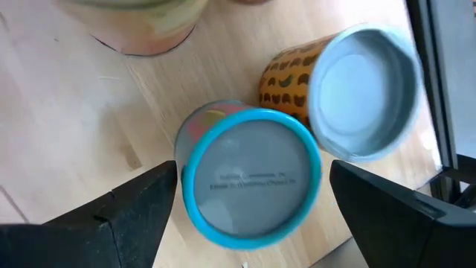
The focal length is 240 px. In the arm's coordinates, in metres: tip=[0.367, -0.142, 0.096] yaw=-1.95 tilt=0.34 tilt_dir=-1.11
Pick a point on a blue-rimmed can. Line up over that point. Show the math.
Blue-rimmed can: pixel (249, 175)
Going straight down, the gripper lands at: (258, 175)
Error right in the image ~ -0.005 m
Error up in the image ~ 0.001 m
Image right, in the arm's axes = (cos(yaw), sin(yaw)) = (cos(-1.95), sin(-1.95)) = (-0.370, -0.929)
Image up, in the arm's axes = (-sin(yaw), cos(yaw)) = (0.929, -0.370)
Move = error right * image right + error up * image up = -0.005 * (-0.370, -0.929) + 0.001 * (0.929, -0.370) = (0.003, 0.004) m
New position = tip + move = (0.367, -0.142) + (0.003, 0.004) = (0.370, -0.138) m
Distance to move = sqrt(0.003**2 + 0.004**2) = 0.005 m
Lined up before the move (within 0.02 m)? 0.005 < 0.02, so yes
